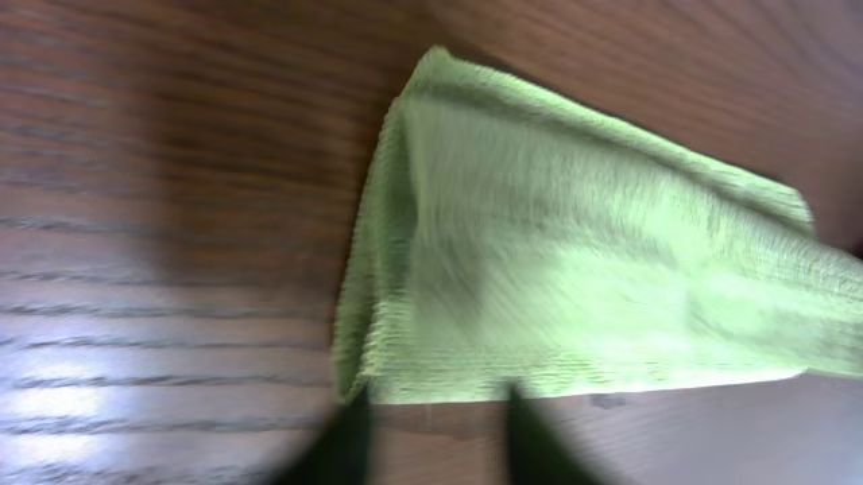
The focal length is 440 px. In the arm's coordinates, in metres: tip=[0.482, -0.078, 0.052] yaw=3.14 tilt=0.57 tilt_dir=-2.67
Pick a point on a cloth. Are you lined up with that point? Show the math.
Cloth: pixel (583, 262)
Going straight down, the gripper lands at: (341, 311)
Offset right in the picture ≈ 0.108 m
Offset up in the picture ≈ 0.006 m
Picture right, in the arm's axes = (cos(yaw), sin(yaw)) = (cos(3.14), sin(3.14)) = (-1.000, 0.002)
Picture up, in the arm's axes = (-sin(yaw), cos(yaw)) = (-0.002, -1.000)
Move = offset right × picture right + offset up × picture up = 0.108 × (-1.000, 0.002) + 0.006 × (-0.002, -1.000) = (-0.108, -0.006) m
Goal = tip + move = (0.482, -0.078) + (-0.108, -0.006) = (0.374, -0.084) m
Distance to move = √((-0.108)² + (-0.006)²) = 0.108 m
Lined up (within 0.02 m)? 0.108 ≥ 0.02, so no
